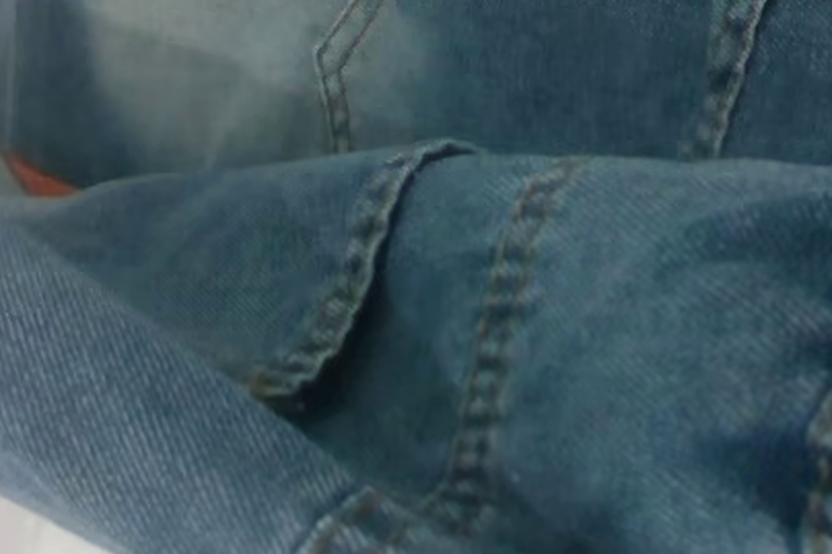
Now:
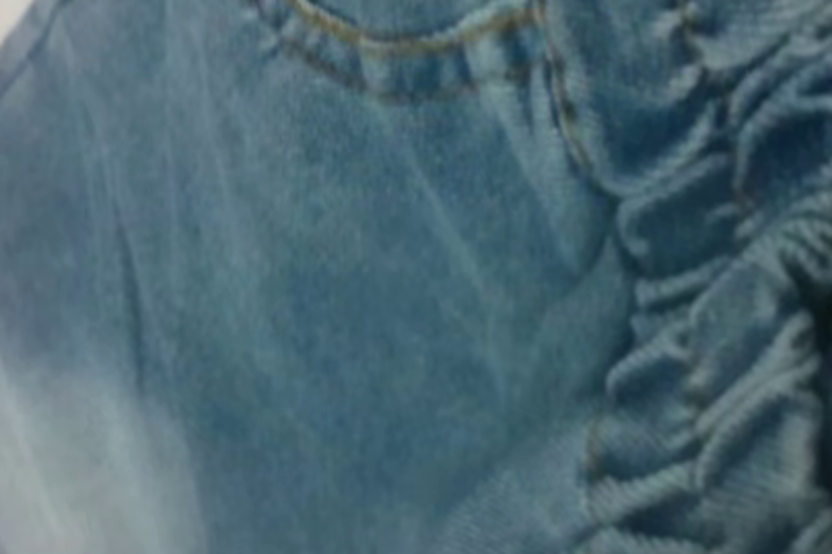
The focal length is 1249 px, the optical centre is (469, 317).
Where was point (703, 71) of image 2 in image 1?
out of view
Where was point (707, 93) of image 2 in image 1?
out of view
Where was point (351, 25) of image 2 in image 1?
out of view
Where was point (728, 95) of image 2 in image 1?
out of view
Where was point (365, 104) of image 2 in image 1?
out of view
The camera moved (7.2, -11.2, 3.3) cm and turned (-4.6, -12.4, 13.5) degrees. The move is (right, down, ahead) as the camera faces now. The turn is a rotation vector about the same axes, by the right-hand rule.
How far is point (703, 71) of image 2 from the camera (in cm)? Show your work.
Same point in image 1: out of view, so can't triangulate
Estimated depth ≈ 15.6 cm
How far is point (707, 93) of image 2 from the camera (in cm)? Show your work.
Same point in image 1: out of view, so can't triangulate
Estimated depth ≈ 15.6 cm
